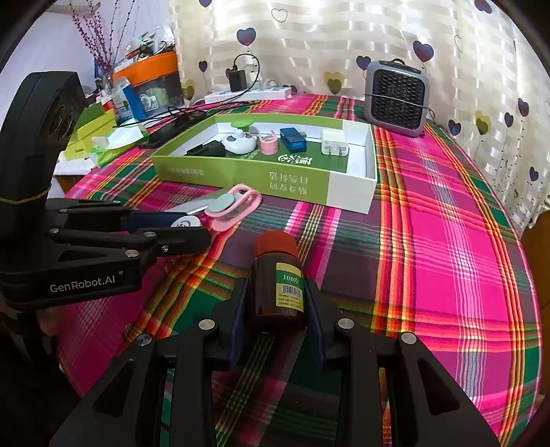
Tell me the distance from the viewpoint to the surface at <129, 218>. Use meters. Around 0.129 meters.
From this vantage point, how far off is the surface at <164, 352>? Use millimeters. Roughly 63 millimeters.
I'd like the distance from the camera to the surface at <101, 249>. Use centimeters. 7.3 centimeters.
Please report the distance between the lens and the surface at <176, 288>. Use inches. Depth: 5.2 inches.
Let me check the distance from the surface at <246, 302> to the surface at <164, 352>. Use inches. My estimate is 1.9 inches.
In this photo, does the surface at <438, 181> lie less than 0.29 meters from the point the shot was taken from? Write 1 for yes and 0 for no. 1
